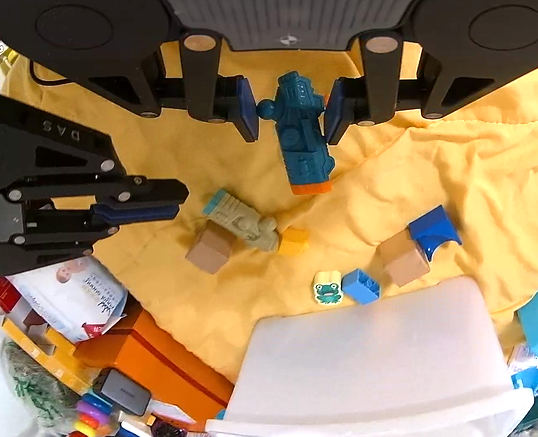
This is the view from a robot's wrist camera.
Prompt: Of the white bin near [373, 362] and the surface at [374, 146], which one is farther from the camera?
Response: The white bin near [373, 362] is more distant.

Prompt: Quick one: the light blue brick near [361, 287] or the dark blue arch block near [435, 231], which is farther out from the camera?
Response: It's the light blue brick.

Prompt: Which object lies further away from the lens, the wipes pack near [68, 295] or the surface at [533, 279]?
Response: The wipes pack near [68, 295] sits farther back.

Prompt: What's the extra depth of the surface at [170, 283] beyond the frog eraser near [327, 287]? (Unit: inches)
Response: Roughly 2.0 inches farther from the camera.

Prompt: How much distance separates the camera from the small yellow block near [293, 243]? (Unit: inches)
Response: Looks like 9.4 inches.

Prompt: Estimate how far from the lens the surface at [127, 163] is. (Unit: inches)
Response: Close to 9.5 inches.

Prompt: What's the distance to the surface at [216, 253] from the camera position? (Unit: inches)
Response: Looks like 9.7 inches.

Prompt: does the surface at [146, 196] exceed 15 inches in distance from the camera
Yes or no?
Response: no

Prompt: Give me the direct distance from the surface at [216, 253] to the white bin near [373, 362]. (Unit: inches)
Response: The distance is about 6.1 inches.

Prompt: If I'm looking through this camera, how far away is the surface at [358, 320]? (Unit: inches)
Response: 10.4 inches or so.

